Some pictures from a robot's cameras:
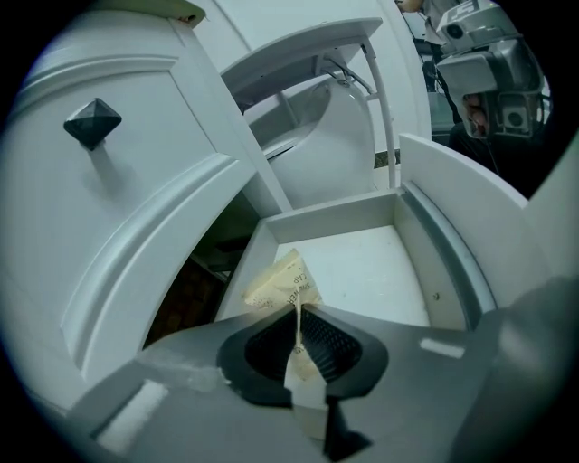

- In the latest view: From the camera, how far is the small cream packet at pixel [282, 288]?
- 11.1 centimeters
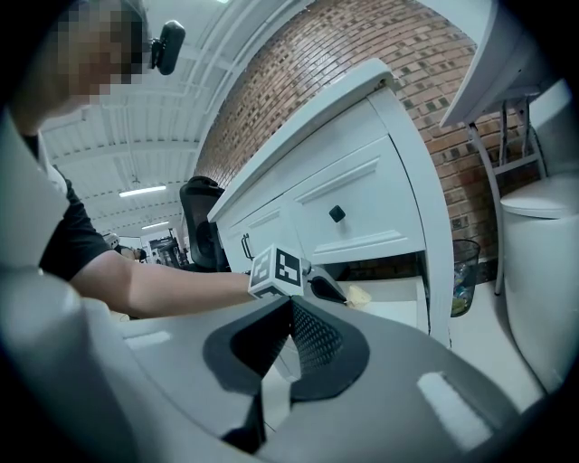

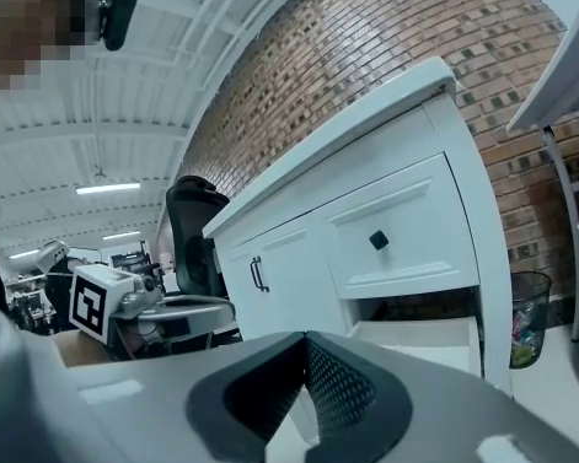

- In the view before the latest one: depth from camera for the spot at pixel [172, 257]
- 84.6 centimeters
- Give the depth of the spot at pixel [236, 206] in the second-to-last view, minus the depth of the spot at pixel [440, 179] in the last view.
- 35.8 centimeters
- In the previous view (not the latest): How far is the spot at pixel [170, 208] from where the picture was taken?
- 364.0 centimeters
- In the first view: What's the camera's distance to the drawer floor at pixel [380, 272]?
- 15.9 centimeters
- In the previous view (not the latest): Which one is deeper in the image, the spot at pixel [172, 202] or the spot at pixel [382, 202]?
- the spot at pixel [172, 202]
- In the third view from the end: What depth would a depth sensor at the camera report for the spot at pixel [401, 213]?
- 15.7 centimeters
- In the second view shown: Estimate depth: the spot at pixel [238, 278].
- 23.9 centimeters
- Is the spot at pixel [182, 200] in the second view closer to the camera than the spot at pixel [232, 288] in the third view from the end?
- no
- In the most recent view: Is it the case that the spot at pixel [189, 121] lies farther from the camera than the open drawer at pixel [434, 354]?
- yes
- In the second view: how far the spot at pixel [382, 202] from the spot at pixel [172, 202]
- 537.8 centimeters
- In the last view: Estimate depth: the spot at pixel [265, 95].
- 121.4 centimeters
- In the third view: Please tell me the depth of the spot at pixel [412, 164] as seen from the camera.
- 26.8 centimeters
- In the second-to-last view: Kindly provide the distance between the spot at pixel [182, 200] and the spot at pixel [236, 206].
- 57.9 centimeters
